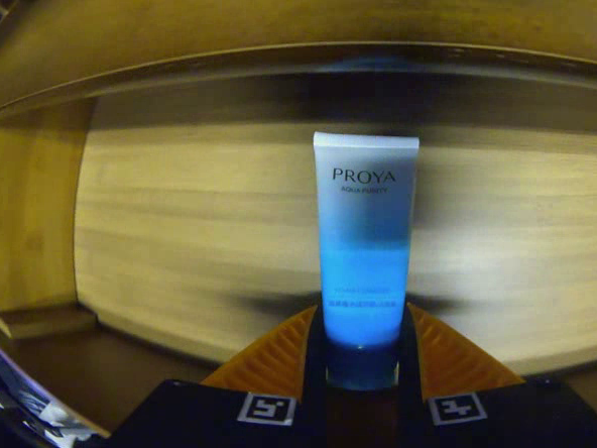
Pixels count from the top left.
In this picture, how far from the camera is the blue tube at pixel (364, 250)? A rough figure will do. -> Around 112 millimetres.
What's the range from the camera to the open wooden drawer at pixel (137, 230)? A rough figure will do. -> Around 217 millimetres.
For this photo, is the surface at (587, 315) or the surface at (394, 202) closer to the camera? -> The surface at (394, 202).
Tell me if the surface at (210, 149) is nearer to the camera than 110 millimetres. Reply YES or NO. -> NO.
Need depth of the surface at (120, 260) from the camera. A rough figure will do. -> Around 222 millimetres.
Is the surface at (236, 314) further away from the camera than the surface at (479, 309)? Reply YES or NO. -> YES.
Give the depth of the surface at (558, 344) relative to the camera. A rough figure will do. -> Around 150 millimetres.
